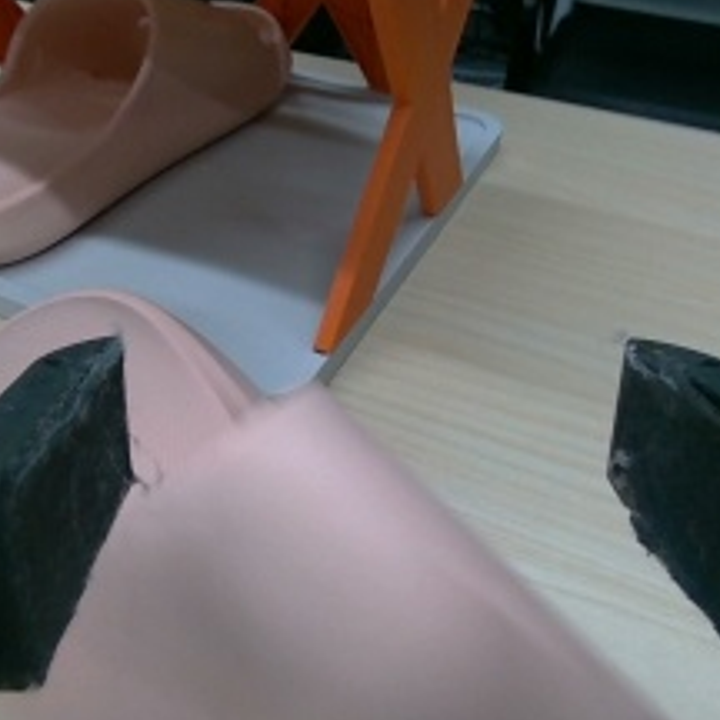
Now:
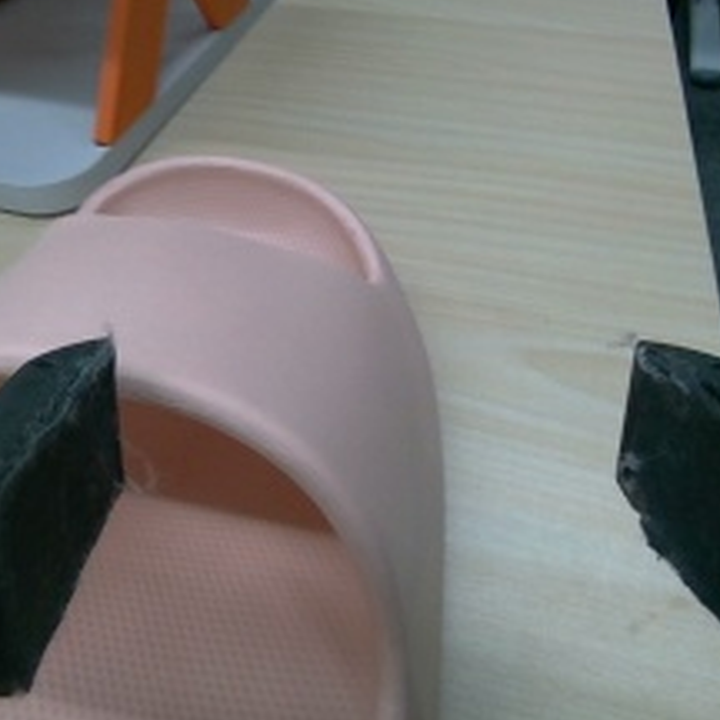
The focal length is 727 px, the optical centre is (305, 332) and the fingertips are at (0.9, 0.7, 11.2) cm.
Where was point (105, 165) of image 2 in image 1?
[319, 375]
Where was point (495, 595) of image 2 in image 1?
out of view
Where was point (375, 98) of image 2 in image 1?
[594, 319]
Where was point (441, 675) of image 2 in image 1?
out of view
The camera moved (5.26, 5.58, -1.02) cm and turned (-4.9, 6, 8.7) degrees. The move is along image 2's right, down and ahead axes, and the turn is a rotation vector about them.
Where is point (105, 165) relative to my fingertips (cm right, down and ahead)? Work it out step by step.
Match in image 1: (319, 375)
Lens distortion: small
Corrected for the turn = (319, 375) rotated by (4.9, -6, -8.7) degrees = (245, 316)
Disparity in y = 316 − 165 = 151 px
Pixels from centre = 316 − 332 = -16 px
Depth = (focal length × move down − pixels from centre × move ahead) ÷ disparity = (727 × 5.58 − (-16) × (-1.02)) ÷ 151 = (4056.66 − 16.32) ÷ 151 = 4040.34 ÷ 151 = 26.8 cm
Right of the camera = (x − centre x) × depth ÷ focal length = (105 − 305) × 26.8 ÷ 727 = -7.4 cm
Down from the camera = (y − centre y) × depth ÷ focal length = (165 − 332) × 26.8 ÷ 727 = -6.2 cm
Offset = (right, down, depth) − fingertips = (-7.4, -6.2, 26.8) − (0.9, 0.7, 11.2) = (-8.3, -6.9, 15.6) cm
If I closed now, would that point be between the fingertips? no
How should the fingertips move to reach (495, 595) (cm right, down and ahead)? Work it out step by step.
Match in image 1: out of view, so can't triangulate
Depth ≈ 16.2 cm
Right of the camera = (x − centre x) × depth ÷ focal length = (495 − 305) × 16.2 ÷ 727 = 4.2 cm
Down from the camera = (y − centre y) × depth ÷ focal length = (595 − 332) × 16.2 ÷ 727 = 5.9 cm
Offset = (right, down, depth) − fingertips = (4.2, 5.9, 16.2) − (0.9, 0.7, 11.2) = (3.3, 5.2, 5.0) cm
If I closed now, would that point be between the fingertips? no
